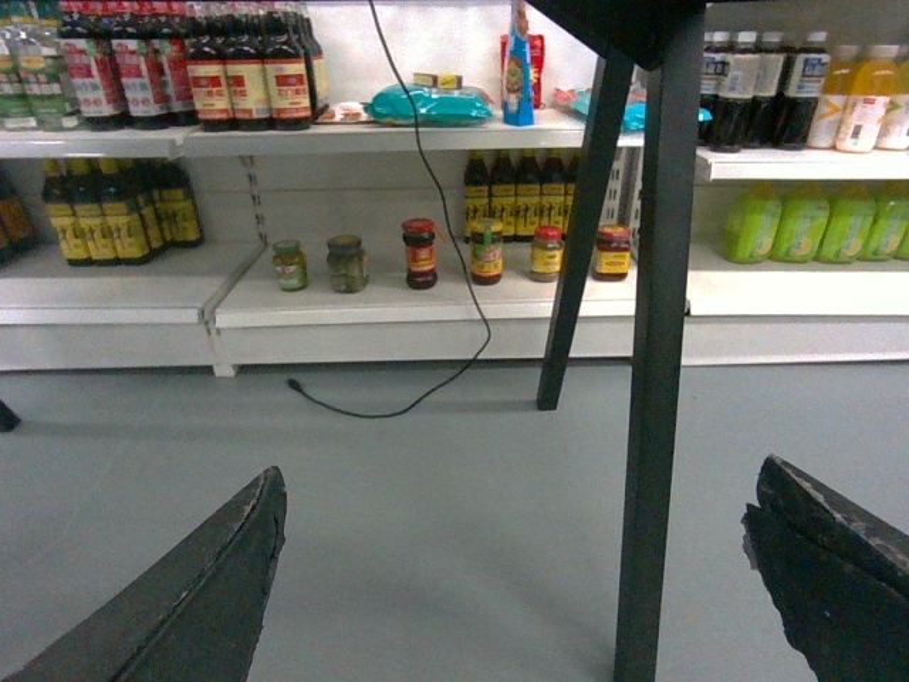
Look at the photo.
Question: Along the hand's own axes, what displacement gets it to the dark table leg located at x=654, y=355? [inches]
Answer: right by 6.0 in, down by 7.4 in and forward by 14.4 in

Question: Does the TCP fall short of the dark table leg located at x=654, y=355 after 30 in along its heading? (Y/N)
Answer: N

